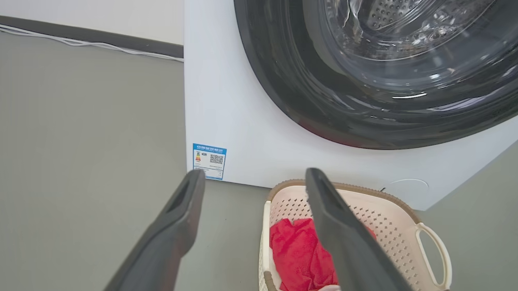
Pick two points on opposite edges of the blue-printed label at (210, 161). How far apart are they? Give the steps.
Physical span ≈ 6.8 cm
Endpoints: (193, 159), (224, 164)
Span in the image = √((224 − 193)² + (164 − 159)²) = 31 px
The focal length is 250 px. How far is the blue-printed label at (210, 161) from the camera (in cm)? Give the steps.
Distance from the camera = focal length × physical span ÷ span in the image = 250 × 6.8 ÷ 31 = 54.8 cm
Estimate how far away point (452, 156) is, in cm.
48.6
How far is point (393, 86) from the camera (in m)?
0.390
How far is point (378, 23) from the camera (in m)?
0.359
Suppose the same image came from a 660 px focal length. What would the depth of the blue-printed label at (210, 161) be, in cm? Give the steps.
Distance from the camera = focal length × physical span ÷ span in the image = 660 × 6.8 ÷ 31 = 144.8 cm
